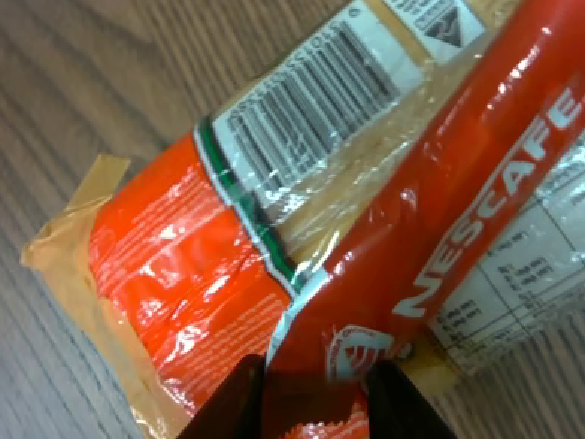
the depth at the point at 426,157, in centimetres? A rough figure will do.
8cm

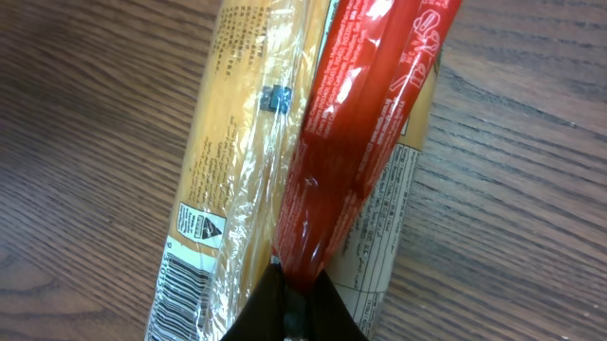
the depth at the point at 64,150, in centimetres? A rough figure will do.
16cm

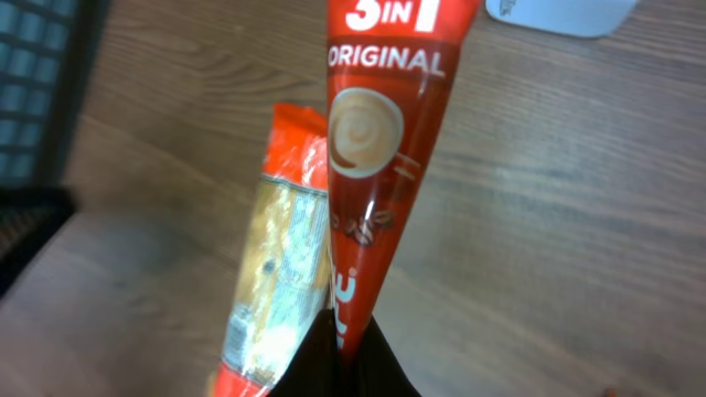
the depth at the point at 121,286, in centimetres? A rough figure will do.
41cm

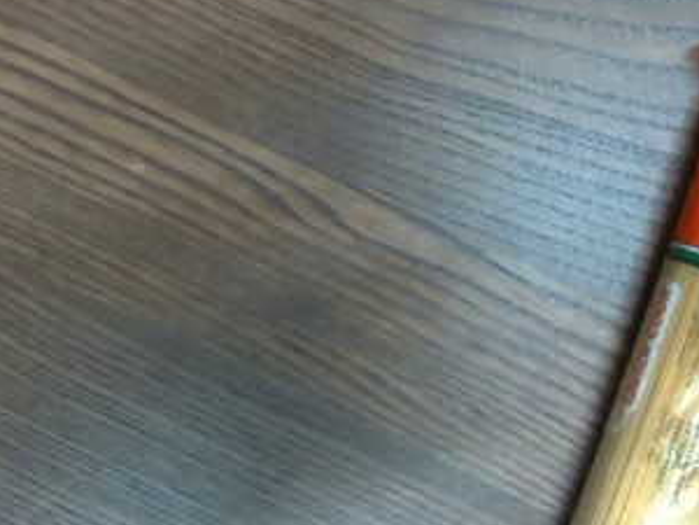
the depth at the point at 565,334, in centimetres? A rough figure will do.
26cm

